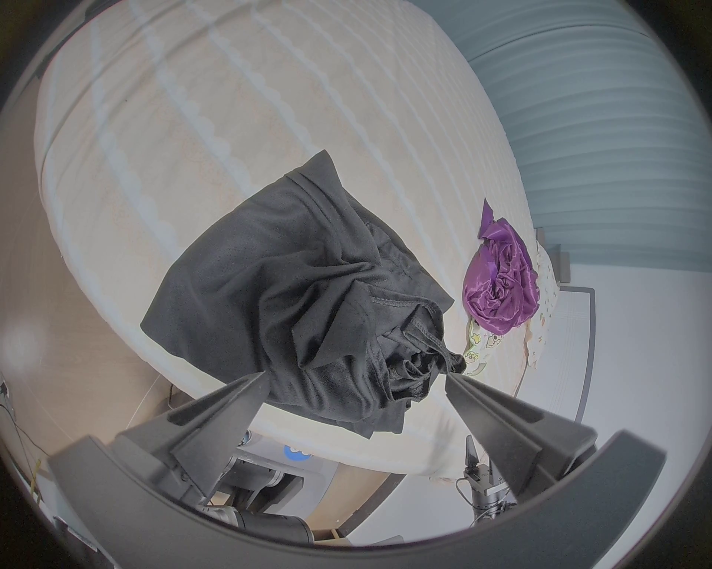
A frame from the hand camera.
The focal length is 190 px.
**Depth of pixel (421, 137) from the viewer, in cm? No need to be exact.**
26 centimetres

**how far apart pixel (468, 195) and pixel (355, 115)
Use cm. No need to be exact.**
29 centimetres

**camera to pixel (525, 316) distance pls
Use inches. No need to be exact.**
14 inches

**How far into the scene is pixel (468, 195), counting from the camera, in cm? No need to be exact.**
35 centimetres

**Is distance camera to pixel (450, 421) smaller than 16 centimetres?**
No

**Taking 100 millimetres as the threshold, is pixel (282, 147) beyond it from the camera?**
Yes

